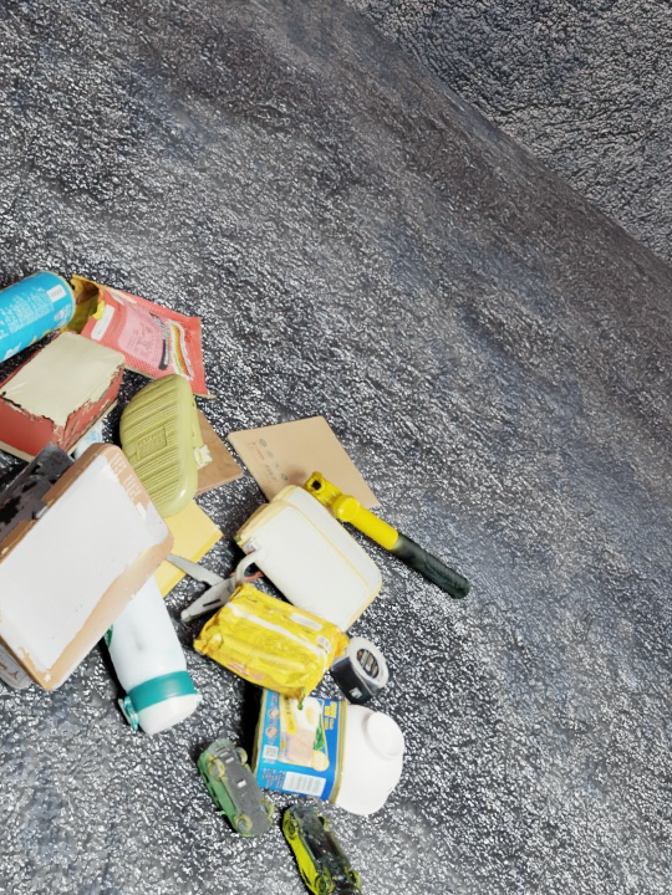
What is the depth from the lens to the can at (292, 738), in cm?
110.6
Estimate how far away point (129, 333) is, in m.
1.345
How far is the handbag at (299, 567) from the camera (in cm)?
126.6
